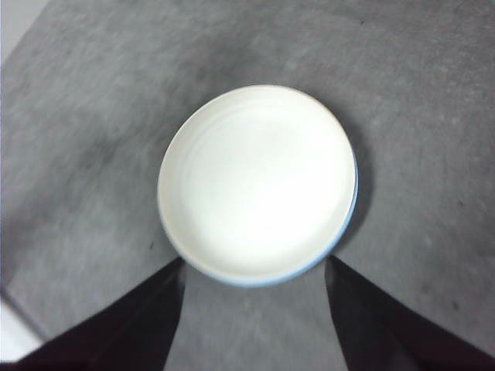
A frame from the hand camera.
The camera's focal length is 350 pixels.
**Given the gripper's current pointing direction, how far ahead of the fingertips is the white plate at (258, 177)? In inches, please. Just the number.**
9.5

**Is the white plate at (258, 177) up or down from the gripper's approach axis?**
down

